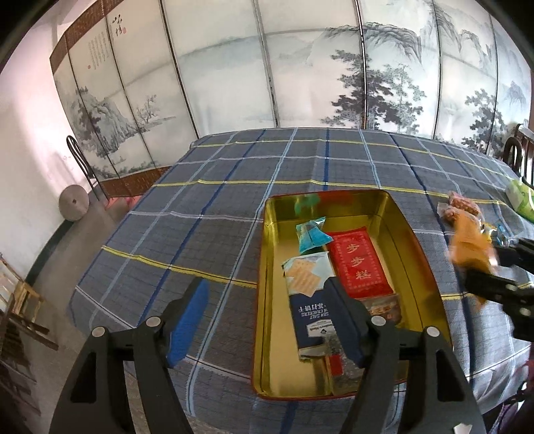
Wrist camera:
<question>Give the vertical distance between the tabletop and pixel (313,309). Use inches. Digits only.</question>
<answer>0.7</answer>
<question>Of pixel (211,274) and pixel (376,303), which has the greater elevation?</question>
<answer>pixel (376,303)</answer>
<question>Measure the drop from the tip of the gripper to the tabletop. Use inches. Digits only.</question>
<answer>3.9</answer>
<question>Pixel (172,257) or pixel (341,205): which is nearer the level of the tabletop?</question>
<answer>pixel (172,257)</answer>
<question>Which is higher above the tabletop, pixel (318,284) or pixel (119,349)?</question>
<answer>pixel (119,349)</answer>
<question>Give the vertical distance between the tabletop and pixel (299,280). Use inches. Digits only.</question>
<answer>0.7</answer>
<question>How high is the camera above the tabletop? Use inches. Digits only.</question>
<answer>8.4</answer>
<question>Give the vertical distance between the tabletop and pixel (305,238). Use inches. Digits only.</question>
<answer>0.7</answer>
